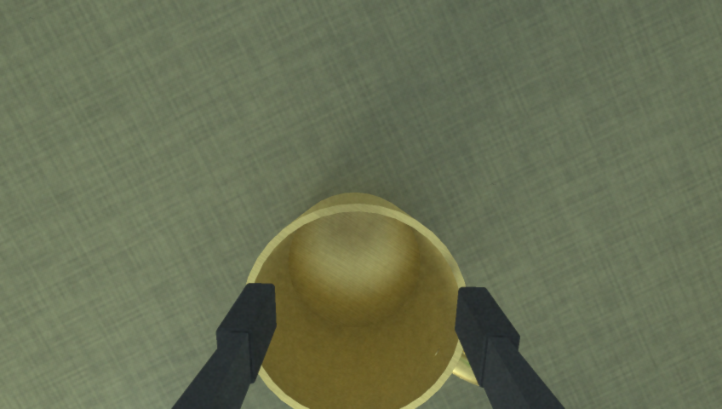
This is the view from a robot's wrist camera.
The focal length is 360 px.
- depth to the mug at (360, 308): 23 cm.
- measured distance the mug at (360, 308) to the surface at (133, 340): 15 cm.
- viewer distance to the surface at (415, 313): 21 cm.
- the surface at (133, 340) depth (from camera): 24 cm.
